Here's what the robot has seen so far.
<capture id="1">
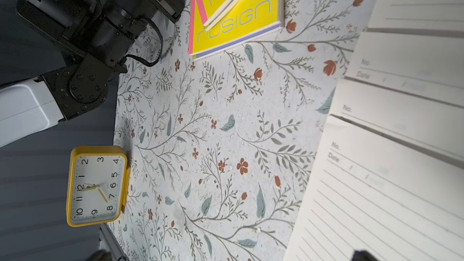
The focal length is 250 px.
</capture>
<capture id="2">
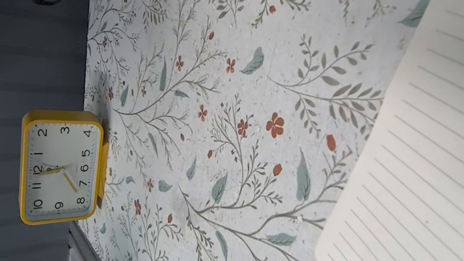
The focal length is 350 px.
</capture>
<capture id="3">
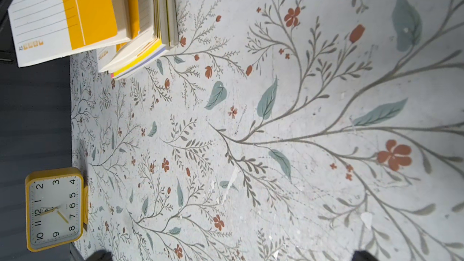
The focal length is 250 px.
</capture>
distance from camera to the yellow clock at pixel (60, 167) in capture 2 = 49 cm
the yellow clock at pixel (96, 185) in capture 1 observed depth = 49 cm
